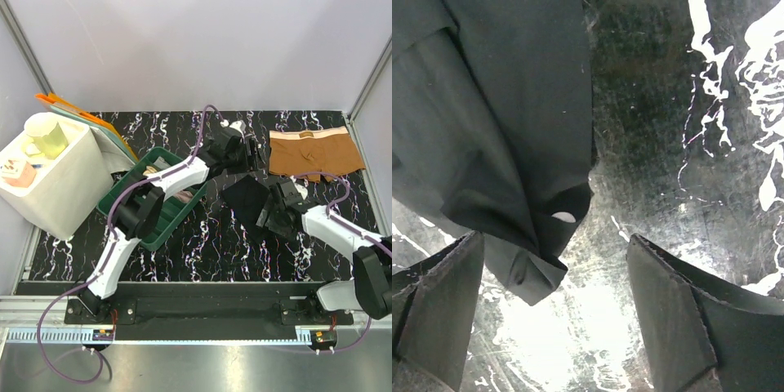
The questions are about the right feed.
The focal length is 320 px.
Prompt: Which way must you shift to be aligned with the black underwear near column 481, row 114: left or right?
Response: left

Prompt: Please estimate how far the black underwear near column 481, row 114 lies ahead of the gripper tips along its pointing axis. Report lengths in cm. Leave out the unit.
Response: 4.4

